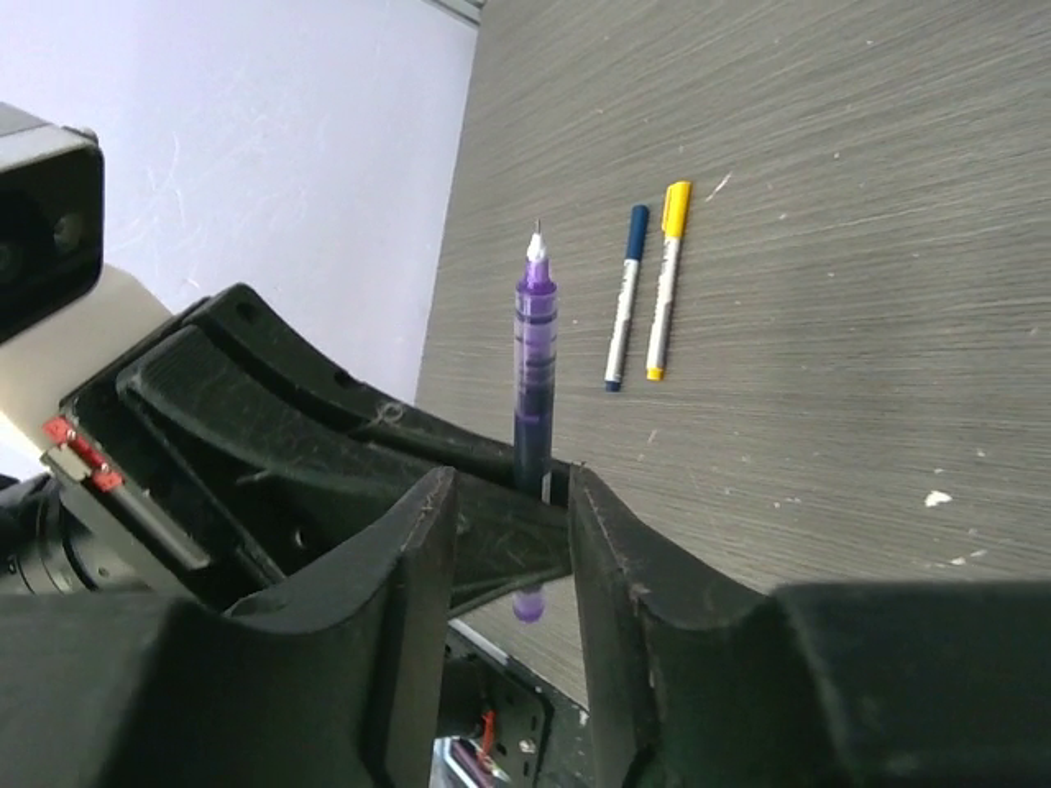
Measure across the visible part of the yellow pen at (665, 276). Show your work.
Actual size ≈ 14.0 cm
Endpoints: (651, 380), (679, 182)
Size in pixels = √((679 − 651)² + (380 − 182)²) = 200 px
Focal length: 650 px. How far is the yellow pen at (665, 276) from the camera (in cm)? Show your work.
Depth = focal length × actual size / size in pixels = 650 × 14.0 / 200 = 45.5 cm
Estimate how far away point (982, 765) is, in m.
0.03
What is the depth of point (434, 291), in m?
0.79
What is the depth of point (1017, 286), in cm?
27.9
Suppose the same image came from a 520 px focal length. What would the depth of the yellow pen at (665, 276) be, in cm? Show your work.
Depth = focal length × actual size / size in pixels = 520 × 14.0 / 200 = 36.4 cm
